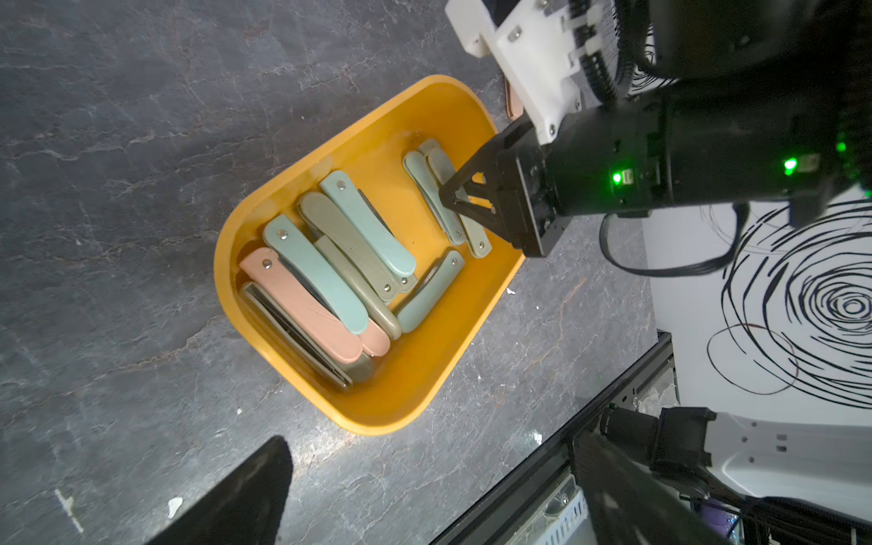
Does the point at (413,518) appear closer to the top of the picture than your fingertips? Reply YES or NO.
NO.
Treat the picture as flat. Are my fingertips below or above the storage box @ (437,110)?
Below.
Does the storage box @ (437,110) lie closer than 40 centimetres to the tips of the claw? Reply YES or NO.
YES.
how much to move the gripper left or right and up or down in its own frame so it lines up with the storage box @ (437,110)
Right 0.5 centimetres, then up 8.9 centimetres.
